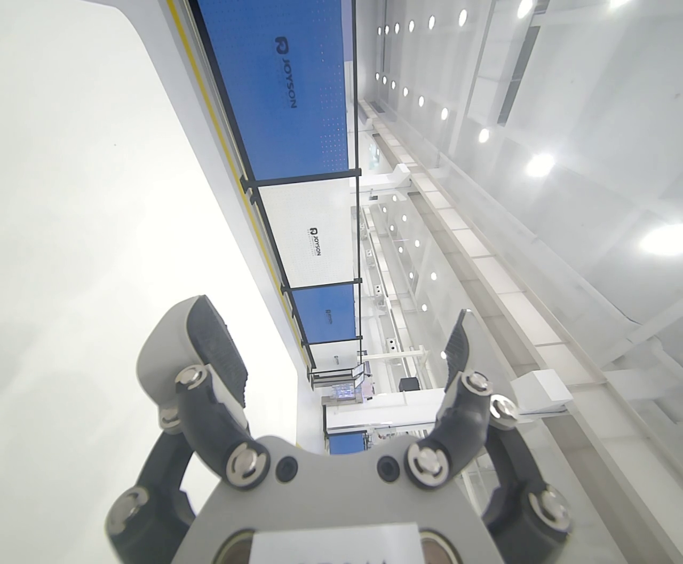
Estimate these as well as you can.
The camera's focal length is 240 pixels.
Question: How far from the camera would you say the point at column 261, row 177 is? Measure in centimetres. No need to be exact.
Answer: It's roughly 179 centimetres from the lens.

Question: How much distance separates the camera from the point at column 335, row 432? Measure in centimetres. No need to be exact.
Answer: It's roughly 373 centimetres from the lens.

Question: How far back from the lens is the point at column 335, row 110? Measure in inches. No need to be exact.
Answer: Approximately 60 inches.

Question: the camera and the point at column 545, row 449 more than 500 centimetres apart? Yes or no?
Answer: no

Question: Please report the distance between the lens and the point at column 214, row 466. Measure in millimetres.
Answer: The camera is 65 millimetres from the point at column 214, row 466.

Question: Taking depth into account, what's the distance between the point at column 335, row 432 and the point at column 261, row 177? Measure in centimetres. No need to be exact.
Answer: Around 372 centimetres, point to point.

